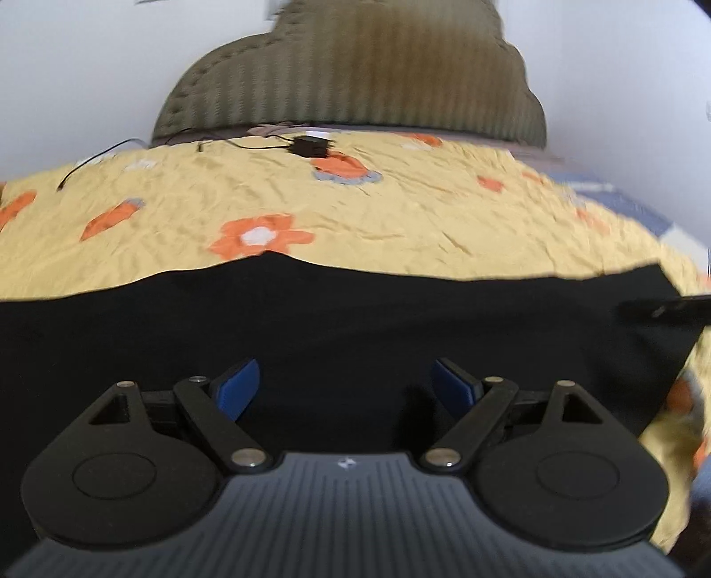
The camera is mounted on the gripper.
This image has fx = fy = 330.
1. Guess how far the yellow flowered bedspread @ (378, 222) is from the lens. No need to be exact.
36 cm
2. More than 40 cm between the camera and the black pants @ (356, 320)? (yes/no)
No
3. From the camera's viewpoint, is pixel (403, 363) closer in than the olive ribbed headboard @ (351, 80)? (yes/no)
Yes
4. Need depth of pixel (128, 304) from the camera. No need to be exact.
18 cm
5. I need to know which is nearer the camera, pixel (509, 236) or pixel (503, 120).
Pixel (509, 236)
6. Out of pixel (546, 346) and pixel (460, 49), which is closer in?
Pixel (546, 346)
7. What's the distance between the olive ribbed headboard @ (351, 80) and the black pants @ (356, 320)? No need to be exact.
116 cm
